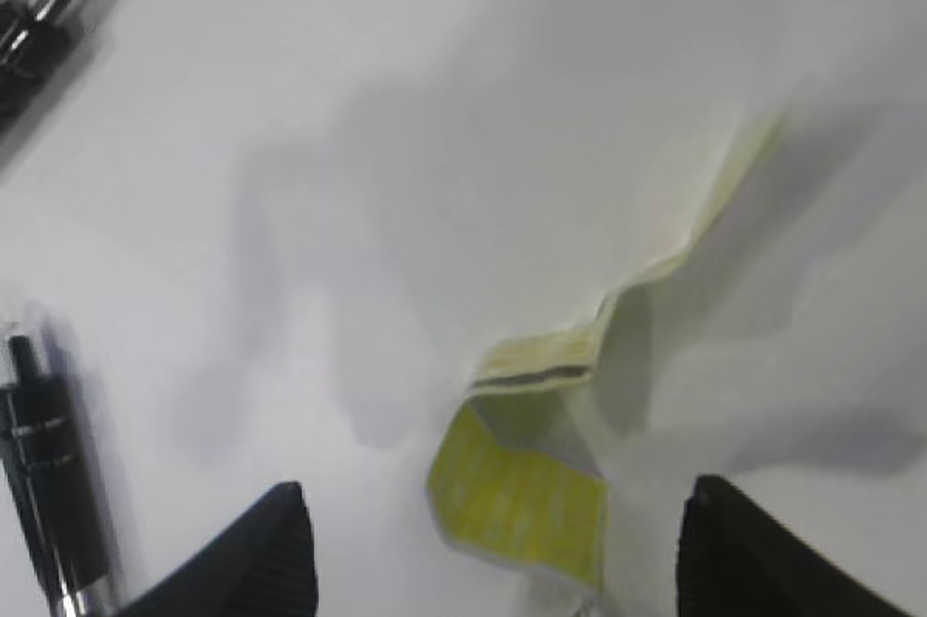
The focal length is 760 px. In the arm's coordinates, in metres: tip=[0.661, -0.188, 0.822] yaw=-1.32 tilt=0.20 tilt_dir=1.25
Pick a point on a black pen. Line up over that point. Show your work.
Black pen: at (39, 433)
Spot straight below the gripper: (490, 500)
Offset right in the image ≈ -0.090 m
Offset up in the image ≈ -0.003 m
Image right, in the arm's axes = (cos(yaw), sin(yaw)) = (cos(-1.32), sin(-1.32)) = (0.248, -0.969)
Image up, in the arm's axes = (-sin(yaw), cos(yaw)) = (0.969, 0.248)
Move = offset right * image right + offset up * image up = -0.090 * (0.248, -0.969) + (-0.003) * (0.969, 0.248) = (-0.025, 0.086) m
New position = tip + move = (0.661, -0.188) + (-0.025, 0.086) = (0.636, -0.102) m
Distance to move = sqrt((-0.025)^2 + 0.086^2) = 0.090 m
Lined up before moving (within 0.02 m)? 0.090 >= 0.02, so no
